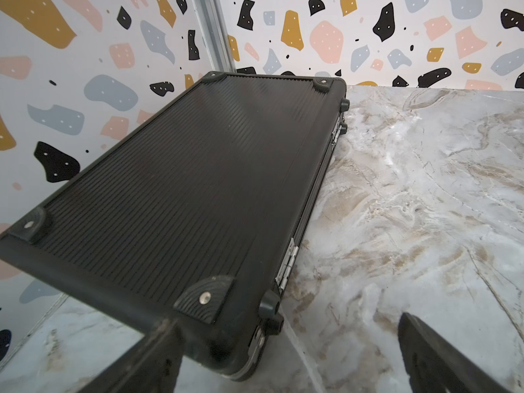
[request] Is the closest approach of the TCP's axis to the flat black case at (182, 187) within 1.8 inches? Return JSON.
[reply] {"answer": false}
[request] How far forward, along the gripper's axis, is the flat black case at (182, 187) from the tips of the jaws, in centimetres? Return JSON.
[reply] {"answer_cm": 10}
